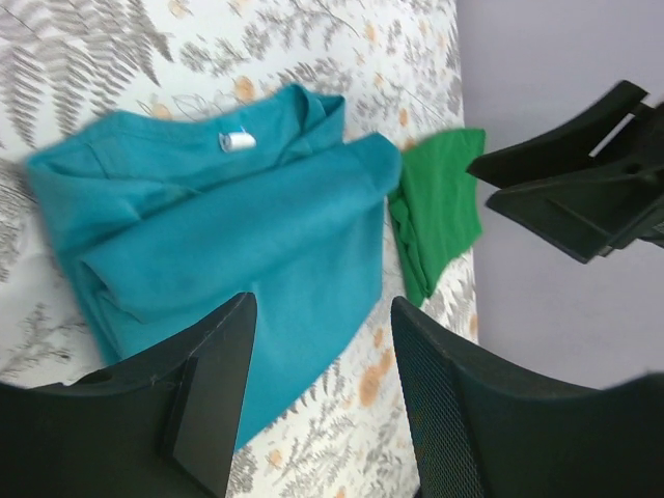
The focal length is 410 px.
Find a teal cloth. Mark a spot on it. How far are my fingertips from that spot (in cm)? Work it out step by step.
Where the fingertips would meet: at (320, 302), depth ≈ 14.9 cm
Teal cloth: at (167, 223), depth ≈ 21.2 cm
Ahead = object depth − fingertip depth = 21.2 − 14.9 = 6.3 cm
Right of the fingertips ≈ -8.0 cm
Down from the fingertips ≈ -3.3 cm
Straight-line distance = √(ahead² + right² + down²) = √(6.3² + (-8.0)² + (-3.3)²) = 10.7 cm
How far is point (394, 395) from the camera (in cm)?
51.4
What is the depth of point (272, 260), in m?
0.247
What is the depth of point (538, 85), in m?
0.610
